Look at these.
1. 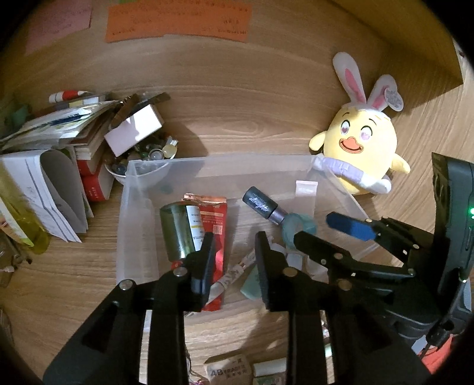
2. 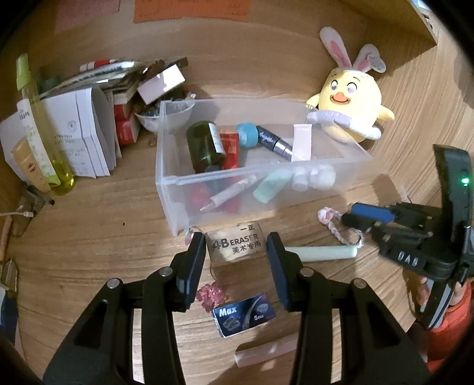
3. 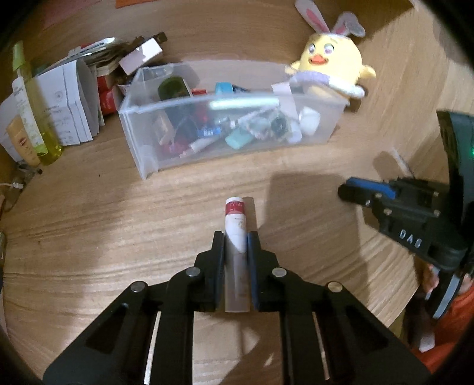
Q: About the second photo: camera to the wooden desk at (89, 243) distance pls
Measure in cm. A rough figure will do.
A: Roughly 15 centimetres.
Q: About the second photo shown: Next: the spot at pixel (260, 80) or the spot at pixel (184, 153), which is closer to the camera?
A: The spot at pixel (184, 153).
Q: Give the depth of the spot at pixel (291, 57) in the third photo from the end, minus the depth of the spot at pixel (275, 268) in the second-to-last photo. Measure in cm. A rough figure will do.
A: 14 centimetres.
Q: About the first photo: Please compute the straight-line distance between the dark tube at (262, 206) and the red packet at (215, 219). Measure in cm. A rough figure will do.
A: Roughly 7 centimetres.
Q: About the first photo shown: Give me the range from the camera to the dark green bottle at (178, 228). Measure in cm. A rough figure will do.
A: Roughly 15 centimetres.
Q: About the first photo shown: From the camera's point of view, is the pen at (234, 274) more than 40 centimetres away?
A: No.
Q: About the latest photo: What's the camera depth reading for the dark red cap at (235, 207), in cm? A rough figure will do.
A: Roughly 13 centimetres.
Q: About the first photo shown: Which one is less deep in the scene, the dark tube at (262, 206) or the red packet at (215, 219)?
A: The red packet.
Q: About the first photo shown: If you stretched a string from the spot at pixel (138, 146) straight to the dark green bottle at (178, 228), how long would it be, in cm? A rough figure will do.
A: Roughly 14 centimetres.
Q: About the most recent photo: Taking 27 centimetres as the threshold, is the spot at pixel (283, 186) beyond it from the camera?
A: No.
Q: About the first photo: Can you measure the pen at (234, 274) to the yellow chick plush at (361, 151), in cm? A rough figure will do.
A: Roughly 28 centimetres.
